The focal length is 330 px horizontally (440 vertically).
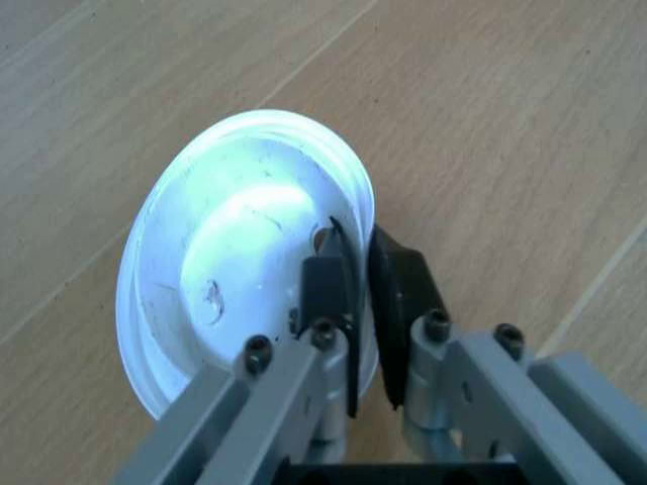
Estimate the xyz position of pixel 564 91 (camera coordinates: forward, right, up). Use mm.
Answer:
(132, 100, 47)

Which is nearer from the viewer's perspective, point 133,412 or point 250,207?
point 133,412

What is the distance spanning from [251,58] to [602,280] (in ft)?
0.531

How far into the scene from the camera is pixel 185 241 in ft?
0.466

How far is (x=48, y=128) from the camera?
0.168m

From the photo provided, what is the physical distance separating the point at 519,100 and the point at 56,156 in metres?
0.218

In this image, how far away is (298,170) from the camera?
14.0cm

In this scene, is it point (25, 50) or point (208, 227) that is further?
point (25, 50)

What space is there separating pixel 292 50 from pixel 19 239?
145mm

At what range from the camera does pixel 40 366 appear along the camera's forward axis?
0.429 feet

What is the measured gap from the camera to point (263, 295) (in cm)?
14.0

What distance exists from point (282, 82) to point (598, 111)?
0.133m

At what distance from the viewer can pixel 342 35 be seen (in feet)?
0.516

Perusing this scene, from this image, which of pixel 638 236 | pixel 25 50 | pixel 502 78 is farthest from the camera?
pixel 25 50

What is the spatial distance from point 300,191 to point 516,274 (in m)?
0.088

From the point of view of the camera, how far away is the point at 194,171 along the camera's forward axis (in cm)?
13.8

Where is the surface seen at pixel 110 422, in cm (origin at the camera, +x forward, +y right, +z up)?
(12.0, -7.9, -5.0)

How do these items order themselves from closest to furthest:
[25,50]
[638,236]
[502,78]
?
[638,236] → [502,78] → [25,50]

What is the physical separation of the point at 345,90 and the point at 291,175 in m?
0.039

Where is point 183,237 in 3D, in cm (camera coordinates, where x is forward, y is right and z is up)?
(14.1, -6.0, 0.2)

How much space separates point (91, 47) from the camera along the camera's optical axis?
0.181 meters

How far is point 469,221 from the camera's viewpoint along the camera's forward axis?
0.124 meters

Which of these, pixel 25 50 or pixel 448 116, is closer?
pixel 448 116
